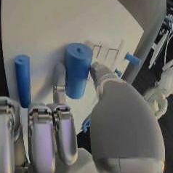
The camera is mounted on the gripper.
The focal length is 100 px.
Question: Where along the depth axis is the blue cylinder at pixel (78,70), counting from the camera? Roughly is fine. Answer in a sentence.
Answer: The estimated depth of the blue cylinder at pixel (78,70) from the camera is 5 inches.

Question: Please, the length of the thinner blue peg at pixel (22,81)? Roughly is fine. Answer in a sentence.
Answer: The maximum extent of the thinner blue peg at pixel (22,81) is roughly 2 inches.

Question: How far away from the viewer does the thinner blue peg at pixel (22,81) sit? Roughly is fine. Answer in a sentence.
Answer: The z-distance from the camera to the thinner blue peg at pixel (22,81) is 3 inches.

